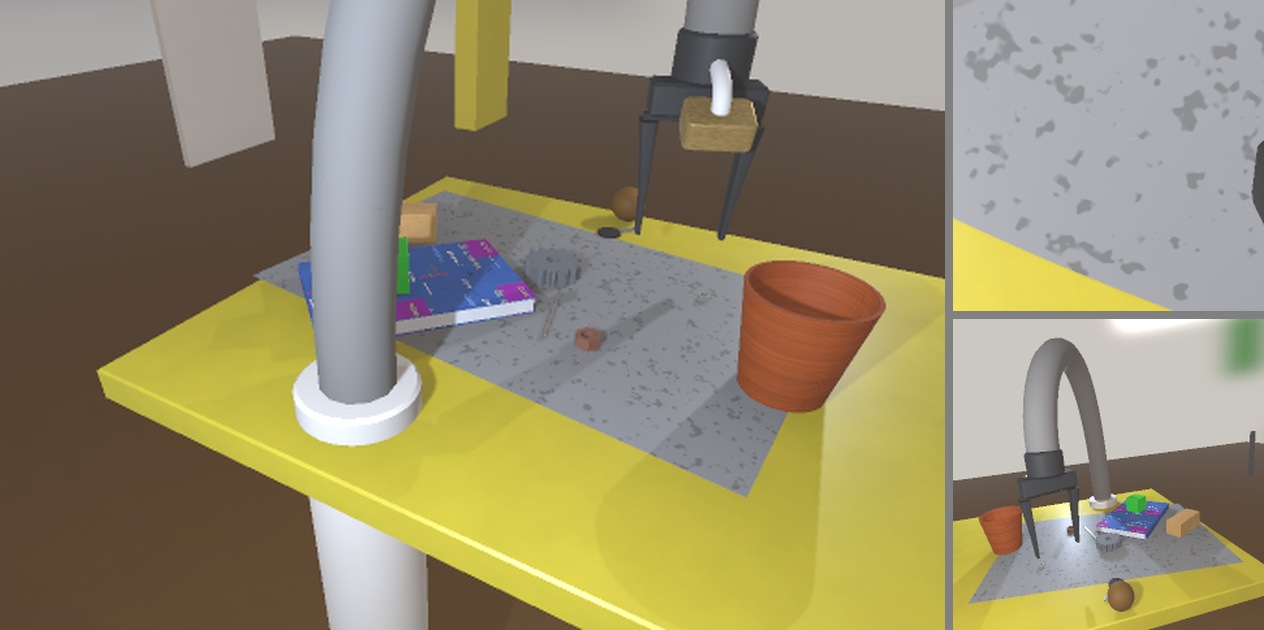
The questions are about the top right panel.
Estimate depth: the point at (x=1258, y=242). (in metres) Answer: 0.187 m.
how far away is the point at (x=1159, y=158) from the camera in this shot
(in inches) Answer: 6.8 in.
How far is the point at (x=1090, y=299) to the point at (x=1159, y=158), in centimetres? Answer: 5.5 cm.
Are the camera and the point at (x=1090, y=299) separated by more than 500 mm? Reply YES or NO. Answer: NO.
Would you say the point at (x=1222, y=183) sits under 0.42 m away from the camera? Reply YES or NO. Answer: YES.
